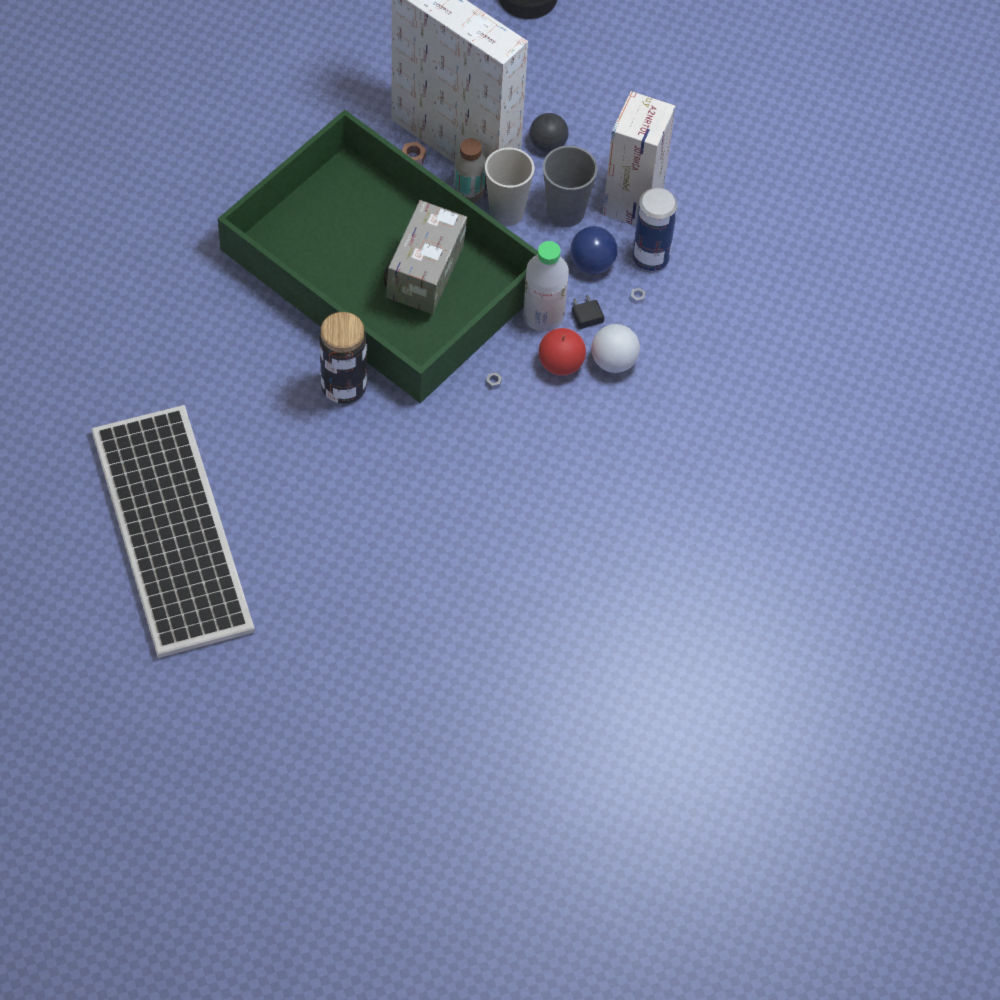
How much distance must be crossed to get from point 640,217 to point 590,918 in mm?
996

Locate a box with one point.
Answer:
[456, 76]

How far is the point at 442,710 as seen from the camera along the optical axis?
356.9 cm

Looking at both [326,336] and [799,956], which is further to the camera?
[326,336]

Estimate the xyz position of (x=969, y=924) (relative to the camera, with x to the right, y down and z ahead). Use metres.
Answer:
(0.583, 0.527, 3.446)

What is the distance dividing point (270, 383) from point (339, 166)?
1.245 ft

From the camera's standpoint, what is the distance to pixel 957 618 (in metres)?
3.662

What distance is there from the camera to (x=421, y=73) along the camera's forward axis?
3895mm

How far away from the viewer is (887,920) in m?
3.445

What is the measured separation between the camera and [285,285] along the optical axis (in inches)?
151.44

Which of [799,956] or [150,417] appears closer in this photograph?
[799,956]

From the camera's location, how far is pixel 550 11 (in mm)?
4151

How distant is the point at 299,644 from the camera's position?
361.0cm

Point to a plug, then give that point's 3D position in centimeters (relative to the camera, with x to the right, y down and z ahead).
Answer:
(587,313), at (12.2, -26.0, 386.5)

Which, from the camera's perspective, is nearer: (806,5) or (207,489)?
(207,489)

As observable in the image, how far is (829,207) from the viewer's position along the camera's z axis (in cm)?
399.1

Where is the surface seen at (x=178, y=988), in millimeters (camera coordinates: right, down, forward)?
(-391, 593, 3370)

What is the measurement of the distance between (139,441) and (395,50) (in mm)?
669

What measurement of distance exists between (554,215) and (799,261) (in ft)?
1.162
